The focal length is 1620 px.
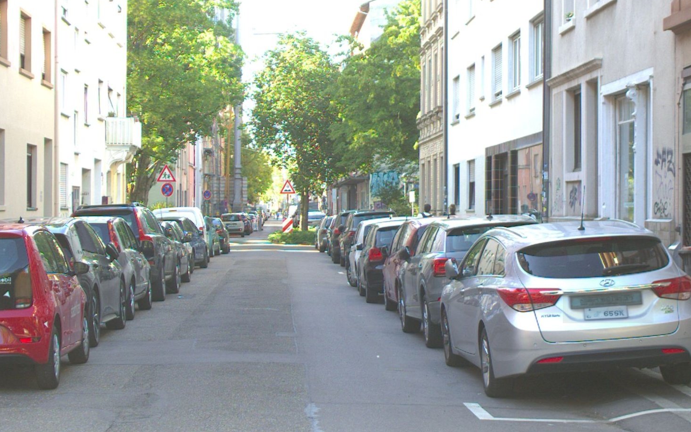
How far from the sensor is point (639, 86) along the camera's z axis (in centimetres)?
2583

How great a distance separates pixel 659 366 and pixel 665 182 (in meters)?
12.0

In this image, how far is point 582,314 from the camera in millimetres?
13247

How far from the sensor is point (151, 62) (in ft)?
238

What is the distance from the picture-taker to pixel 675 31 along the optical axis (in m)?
23.4

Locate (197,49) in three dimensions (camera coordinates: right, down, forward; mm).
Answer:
(-6983, -7789, 76456)

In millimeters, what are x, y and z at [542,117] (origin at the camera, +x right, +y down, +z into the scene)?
(4334, -2147, 35769)

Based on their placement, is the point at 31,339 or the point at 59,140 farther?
the point at 59,140

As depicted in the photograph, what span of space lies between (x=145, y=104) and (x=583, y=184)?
4467cm

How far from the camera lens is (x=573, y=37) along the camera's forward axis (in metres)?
31.9

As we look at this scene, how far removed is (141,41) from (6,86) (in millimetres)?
31398

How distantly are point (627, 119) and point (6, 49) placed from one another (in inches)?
600

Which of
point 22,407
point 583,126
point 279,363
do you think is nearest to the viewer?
point 22,407

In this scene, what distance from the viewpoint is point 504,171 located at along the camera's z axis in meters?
43.1

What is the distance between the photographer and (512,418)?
12.8 meters

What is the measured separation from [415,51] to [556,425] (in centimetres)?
5903

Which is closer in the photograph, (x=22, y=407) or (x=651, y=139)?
(x=22, y=407)

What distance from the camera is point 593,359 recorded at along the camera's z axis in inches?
520

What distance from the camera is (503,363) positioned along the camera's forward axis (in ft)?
45.5

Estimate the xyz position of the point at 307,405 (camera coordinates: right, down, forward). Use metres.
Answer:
(-0.31, 1.52, 13.13)

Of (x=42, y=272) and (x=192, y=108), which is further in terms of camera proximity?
(x=192, y=108)

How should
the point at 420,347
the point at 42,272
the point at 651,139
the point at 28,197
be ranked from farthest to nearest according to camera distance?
the point at 28,197 > the point at 651,139 > the point at 420,347 > the point at 42,272

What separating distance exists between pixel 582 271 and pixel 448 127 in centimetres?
4446
